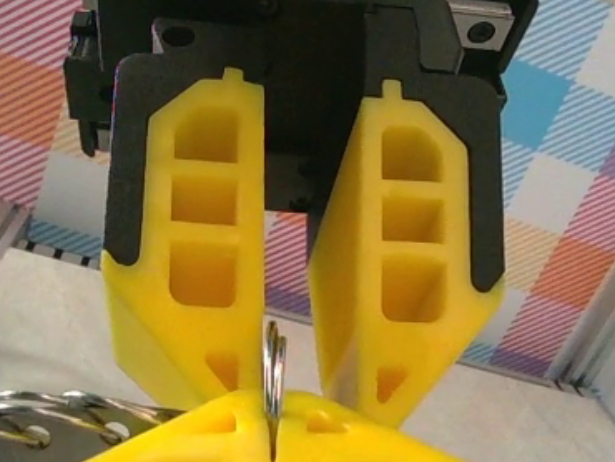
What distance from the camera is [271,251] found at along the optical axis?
776 mm

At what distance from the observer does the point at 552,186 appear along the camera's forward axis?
31.38 inches

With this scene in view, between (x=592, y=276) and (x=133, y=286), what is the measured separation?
861mm

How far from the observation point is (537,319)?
0.868 m

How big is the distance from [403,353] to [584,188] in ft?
2.524

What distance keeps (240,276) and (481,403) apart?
668mm

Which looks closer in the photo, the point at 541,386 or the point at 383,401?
the point at 383,401

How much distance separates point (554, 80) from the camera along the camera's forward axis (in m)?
0.735

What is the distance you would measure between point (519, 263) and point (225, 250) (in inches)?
30.93

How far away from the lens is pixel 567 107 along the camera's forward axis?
75.3 cm

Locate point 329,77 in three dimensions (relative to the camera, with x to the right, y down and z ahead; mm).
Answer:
(5, -33, 138)

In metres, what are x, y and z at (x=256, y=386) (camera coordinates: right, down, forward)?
(-0.008, 0.024, 0.102)

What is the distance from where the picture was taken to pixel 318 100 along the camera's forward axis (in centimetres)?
14.2

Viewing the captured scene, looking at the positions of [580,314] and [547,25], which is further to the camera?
[580,314]

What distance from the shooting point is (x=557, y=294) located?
0.871 m

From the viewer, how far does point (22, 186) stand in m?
0.696

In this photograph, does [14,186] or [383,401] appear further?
[14,186]
